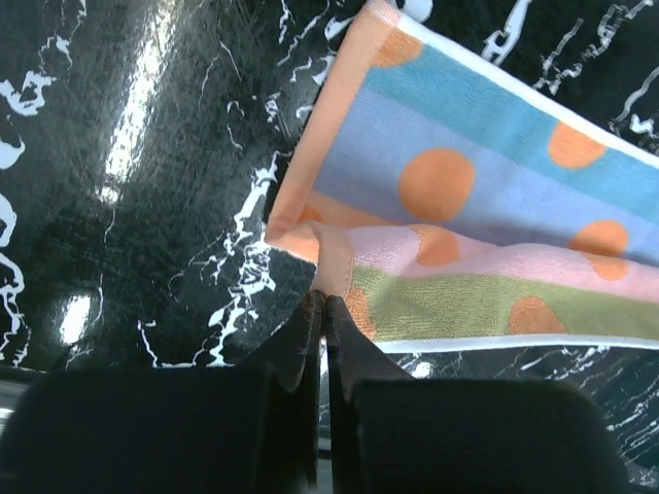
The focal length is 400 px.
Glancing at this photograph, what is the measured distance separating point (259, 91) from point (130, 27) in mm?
57

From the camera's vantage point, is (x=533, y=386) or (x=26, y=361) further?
(x=26, y=361)

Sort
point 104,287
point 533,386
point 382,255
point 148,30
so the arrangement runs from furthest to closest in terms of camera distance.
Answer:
point 104,287 → point 382,255 → point 148,30 → point 533,386

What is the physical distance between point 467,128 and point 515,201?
0.06 metres

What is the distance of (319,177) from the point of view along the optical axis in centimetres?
21.1

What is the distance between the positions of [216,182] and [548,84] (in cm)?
17.9

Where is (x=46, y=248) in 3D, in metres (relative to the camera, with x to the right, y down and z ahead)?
(-0.151, -0.001, 0.210)

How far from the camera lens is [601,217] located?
0.848ft

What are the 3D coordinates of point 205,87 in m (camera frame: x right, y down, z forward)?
(-0.057, -0.074, 0.181)

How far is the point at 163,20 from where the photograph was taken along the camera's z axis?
0.16 metres

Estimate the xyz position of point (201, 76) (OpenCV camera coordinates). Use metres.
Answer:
(-0.058, -0.078, 0.178)

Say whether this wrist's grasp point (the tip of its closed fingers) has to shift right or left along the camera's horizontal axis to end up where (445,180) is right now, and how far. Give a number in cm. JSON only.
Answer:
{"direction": "right", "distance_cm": 6.6}

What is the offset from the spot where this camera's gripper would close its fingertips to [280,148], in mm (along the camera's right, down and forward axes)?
(-23, -71, 53)

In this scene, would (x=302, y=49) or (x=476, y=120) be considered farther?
(x=476, y=120)

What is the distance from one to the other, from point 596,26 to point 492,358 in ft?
0.77

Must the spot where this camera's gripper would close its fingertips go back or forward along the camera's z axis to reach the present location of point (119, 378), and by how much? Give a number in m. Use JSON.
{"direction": "back", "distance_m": 0.115}

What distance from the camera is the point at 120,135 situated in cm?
18.6

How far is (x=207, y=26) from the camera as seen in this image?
0.551ft

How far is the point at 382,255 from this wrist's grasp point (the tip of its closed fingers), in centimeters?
6.3

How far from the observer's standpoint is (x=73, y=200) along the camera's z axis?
0.20 meters

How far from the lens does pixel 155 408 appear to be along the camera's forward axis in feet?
0.10

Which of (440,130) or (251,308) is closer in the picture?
(440,130)

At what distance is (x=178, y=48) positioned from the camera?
17.1 cm

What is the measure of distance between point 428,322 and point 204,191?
0.453 feet

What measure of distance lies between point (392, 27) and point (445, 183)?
0.09 metres

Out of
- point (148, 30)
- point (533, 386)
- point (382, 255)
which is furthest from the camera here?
point (382, 255)

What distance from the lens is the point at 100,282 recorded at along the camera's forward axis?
227 mm
